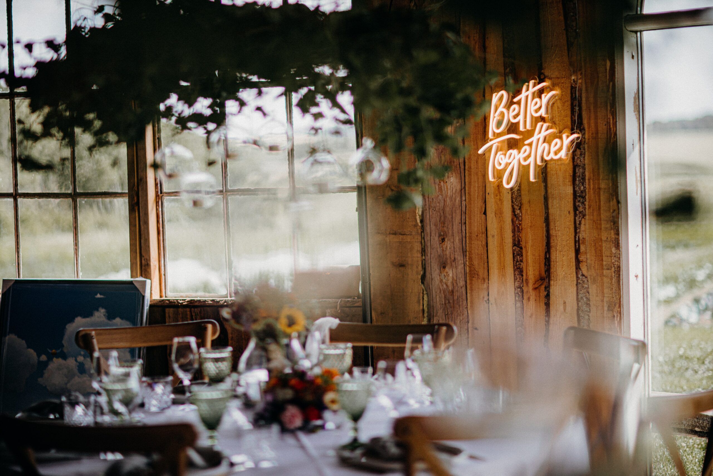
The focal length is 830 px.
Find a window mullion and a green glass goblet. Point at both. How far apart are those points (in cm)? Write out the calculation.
Window mullion: pixel (226, 217), depth ≈ 319.7 cm
Green glass goblet: pixel (354, 404), depth ≈ 185.2 cm
Offset in the image plane ≈ 66.7 cm
Depth offset = 319.7 - 185.2 = 134.5 cm
Distance = √(offset in the image plane² + depth offset²) = √(66.7² + 134.5²) = 150.1 cm
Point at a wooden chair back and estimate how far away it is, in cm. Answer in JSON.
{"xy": [145, 335], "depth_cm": 260.6}
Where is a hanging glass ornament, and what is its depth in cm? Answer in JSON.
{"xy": [369, 165], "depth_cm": 226.6}
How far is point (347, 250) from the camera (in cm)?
315.9
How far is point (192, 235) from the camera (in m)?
3.216
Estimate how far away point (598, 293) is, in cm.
283.4
